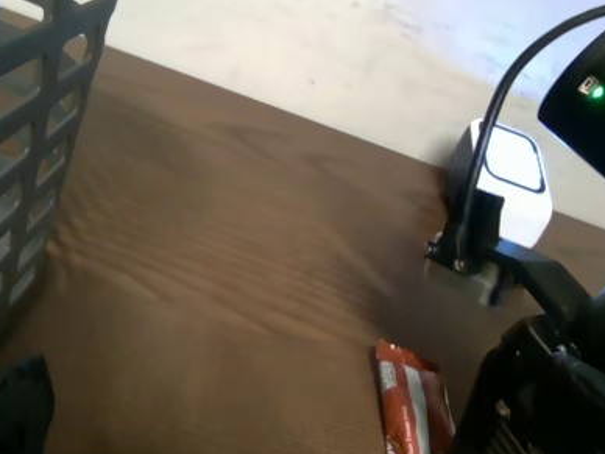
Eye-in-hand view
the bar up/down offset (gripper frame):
down 162 mm
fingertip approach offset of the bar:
135 mm
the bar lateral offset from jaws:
right 71 mm
